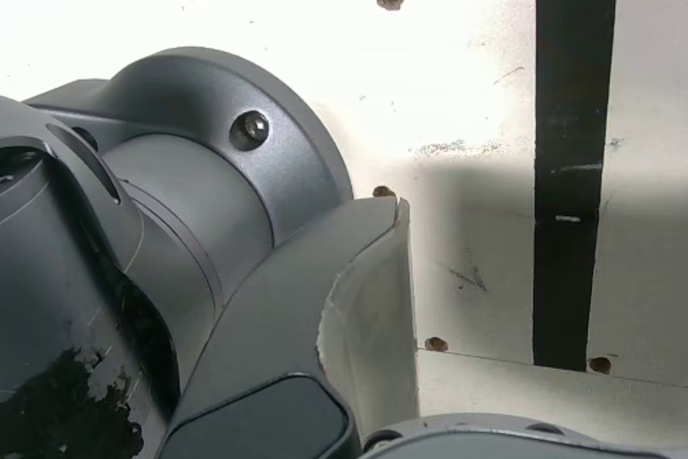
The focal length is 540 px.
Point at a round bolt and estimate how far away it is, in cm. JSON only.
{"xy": [250, 129], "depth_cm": 17.2}
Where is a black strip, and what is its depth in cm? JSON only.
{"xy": [570, 129], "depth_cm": 15.6}
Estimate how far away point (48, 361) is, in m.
0.109
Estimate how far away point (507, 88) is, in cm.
15.5
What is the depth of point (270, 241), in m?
0.184
